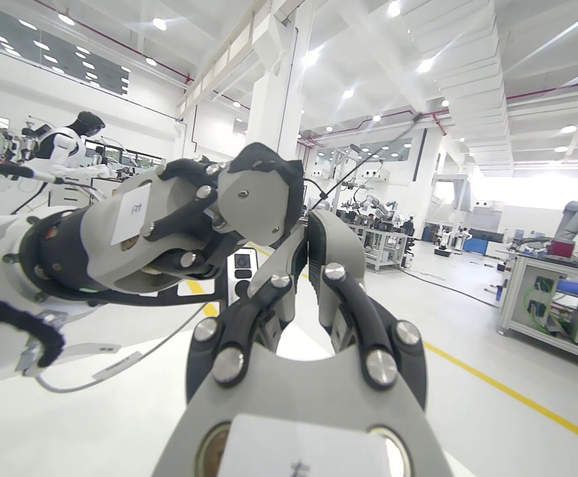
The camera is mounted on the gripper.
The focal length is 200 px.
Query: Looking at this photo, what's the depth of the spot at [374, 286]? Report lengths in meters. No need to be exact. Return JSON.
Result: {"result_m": 3.04}
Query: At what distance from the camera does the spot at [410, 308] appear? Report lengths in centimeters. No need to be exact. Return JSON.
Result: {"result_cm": 251}
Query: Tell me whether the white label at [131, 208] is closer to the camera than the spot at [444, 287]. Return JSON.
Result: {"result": true}
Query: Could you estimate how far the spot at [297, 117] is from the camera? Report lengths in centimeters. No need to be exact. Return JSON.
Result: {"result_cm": 512}
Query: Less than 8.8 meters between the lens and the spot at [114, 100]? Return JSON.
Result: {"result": true}
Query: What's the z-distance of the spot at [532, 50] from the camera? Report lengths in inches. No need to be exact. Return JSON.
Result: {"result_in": 158}
